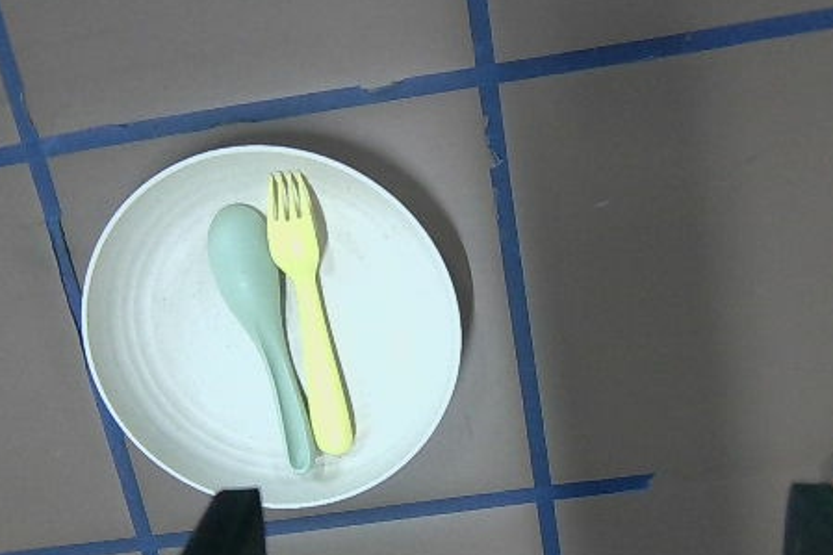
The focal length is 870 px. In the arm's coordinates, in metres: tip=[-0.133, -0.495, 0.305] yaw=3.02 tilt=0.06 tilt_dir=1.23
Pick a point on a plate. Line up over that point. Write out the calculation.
Plate: pixel (390, 320)
Spot straight below the gripper: (503, 217)
Gap right in the image: about -0.062 m
Gap up in the image: about -0.055 m
Image right, in the arm's axes = (cos(yaw), sin(yaw)) = (cos(3.02), sin(3.02)) = (-0.993, 0.121)
Image up, in the arm's axes = (-sin(yaw), cos(yaw)) = (-0.121, -0.993)
Move = gap right * image right + gap up * image up = -0.062 * (-0.993, 0.121) + (-0.055) * (-0.121, -0.993) = (0.068, 0.047) m
Goal = tip + move = (-0.133, -0.495) + (0.068, 0.047) = (-0.065, -0.448) m
Distance to move = sqrt(0.068^2 + 0.047^2) = 0.083 m
Lined up before moving (within 0.02 m)? 0.083 >= 0.02, so no
